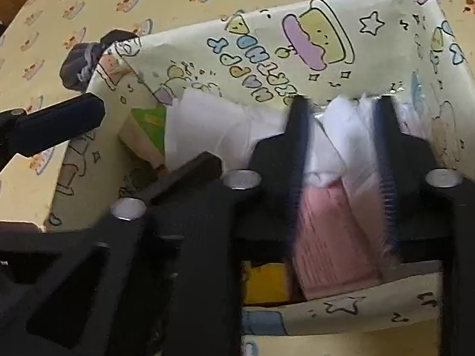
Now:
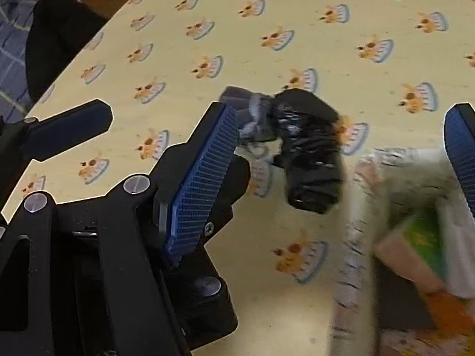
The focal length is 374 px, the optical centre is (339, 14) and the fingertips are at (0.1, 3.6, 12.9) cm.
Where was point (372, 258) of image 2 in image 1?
[118, 142]
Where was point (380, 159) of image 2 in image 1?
[117, 49]
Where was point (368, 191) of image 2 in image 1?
[106, 79]
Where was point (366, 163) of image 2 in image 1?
[106, 54]
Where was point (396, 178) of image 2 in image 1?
[141, 70]
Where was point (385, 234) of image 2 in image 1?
[127, 120]
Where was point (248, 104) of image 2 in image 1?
[84, 52]
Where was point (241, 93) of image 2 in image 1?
[81, 46]
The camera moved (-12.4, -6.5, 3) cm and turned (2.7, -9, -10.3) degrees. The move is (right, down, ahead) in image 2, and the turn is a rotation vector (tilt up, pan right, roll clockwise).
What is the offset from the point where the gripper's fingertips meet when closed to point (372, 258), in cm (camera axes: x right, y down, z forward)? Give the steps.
Match in image 1: (118, 142)
Lens distortion: too large to triangulate
Depth ~ 15.5 cm
Right of the camera ~ 1.6 cm
Down from the camera ~ 12.0 cm
From the fingertips = (right, down, depth) - fingertips = (1.6, 12.0, 15.5) - (0.1, 3.6, 12.9) = (1.5, 8.4, 2.6) cm
Between the fingers? no
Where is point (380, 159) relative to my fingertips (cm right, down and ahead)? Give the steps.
Match in image 1: (117, 49)
Lens distortion: too large to triangulate
Depth ~ 18.2 cm
Right of the camera ~ 2.1 cm
Down from the camera ~ 7.5 cm
From the fingertips = (right, down, depth) - fingertips = (2.1, 7.5, 18.2) - (0.1, 3.6, 12.9) = (2.0, 3.9, 5.3) cm
Between the fingers? no
